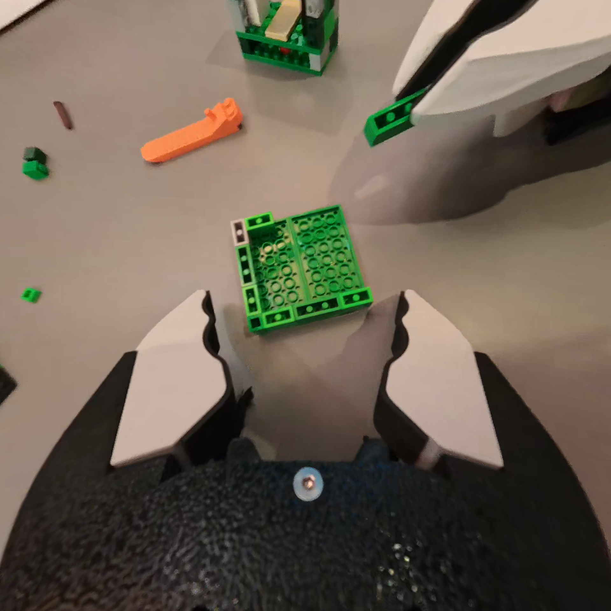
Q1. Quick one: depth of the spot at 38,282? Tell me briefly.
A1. 16.6 centimeters.

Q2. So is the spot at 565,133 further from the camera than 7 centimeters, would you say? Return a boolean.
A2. true

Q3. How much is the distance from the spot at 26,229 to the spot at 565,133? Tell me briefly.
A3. That's roughly 31.6 centimeters.

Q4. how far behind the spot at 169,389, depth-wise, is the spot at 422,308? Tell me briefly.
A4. 3.5 centimeters farther.

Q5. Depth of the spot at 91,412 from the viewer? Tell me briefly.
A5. It's roughly 6.6 centimeters from the lens.

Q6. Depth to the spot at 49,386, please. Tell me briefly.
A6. 14.9 centimeters, roughly.

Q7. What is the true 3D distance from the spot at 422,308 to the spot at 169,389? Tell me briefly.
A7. ~9.7 centimeters

